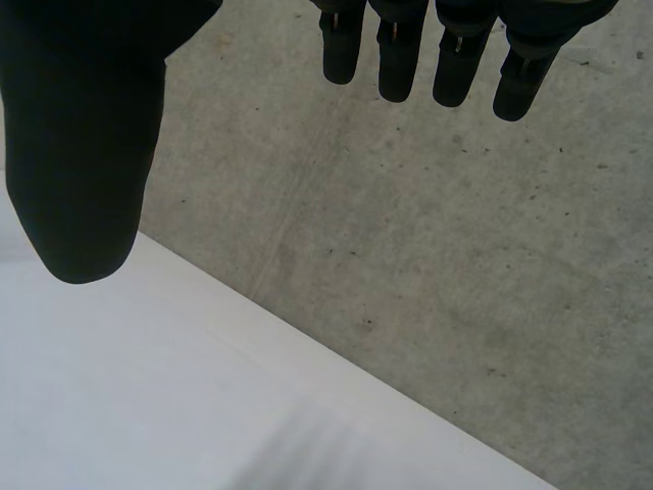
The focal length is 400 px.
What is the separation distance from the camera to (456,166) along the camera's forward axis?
2.032 feet

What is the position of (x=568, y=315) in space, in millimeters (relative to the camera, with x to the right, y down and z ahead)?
(358, 108, 581)

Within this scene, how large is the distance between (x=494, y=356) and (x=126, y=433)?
20.19 inches

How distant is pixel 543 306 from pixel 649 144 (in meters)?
0.261

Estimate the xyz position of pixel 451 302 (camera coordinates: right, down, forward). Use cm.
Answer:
(20.2, 9.6, 63.2)

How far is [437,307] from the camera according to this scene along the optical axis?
639 millimetres

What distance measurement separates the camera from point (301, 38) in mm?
688

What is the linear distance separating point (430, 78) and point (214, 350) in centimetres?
51.3

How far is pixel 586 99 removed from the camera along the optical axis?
560mm

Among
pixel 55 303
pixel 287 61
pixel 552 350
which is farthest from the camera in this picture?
pixel 287 61

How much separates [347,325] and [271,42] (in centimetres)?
51.1

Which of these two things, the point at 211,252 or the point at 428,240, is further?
the point at 211,252

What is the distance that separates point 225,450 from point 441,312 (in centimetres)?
39.2

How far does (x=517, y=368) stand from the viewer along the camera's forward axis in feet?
1.990

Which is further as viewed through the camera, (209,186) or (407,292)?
(209,186)

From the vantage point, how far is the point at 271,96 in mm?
710

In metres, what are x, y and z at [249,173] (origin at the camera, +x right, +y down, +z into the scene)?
(-0.133, -0.125, 0.731)

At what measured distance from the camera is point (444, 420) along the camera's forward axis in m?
0.642

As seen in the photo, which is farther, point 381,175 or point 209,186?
point 209,186

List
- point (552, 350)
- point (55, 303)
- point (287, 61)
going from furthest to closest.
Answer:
point (287, 61) → point (552, 350) → point (55, 303)

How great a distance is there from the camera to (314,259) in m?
0.700

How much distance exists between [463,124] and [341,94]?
0.204m

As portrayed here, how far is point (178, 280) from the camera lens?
2.238ft
